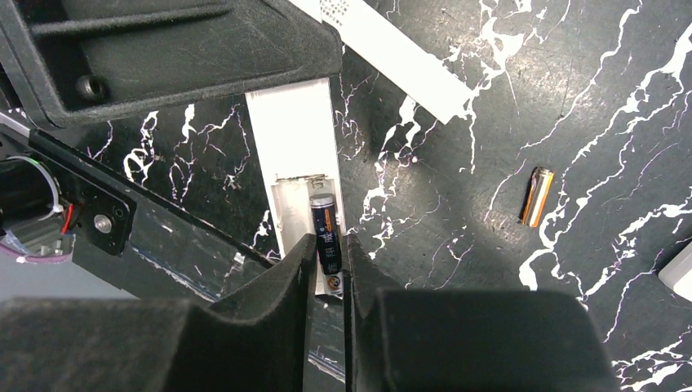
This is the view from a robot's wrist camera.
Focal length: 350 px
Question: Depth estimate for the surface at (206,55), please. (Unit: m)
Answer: 0.105 meters

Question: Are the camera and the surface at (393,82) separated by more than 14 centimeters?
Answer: yes

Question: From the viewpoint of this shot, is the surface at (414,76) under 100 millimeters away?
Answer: no

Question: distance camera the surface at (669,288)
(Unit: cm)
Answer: 24.4 centimeters

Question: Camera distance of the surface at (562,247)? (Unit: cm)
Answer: 26.6 centimeters

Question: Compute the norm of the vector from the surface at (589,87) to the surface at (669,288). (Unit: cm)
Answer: 15.1 centimeters

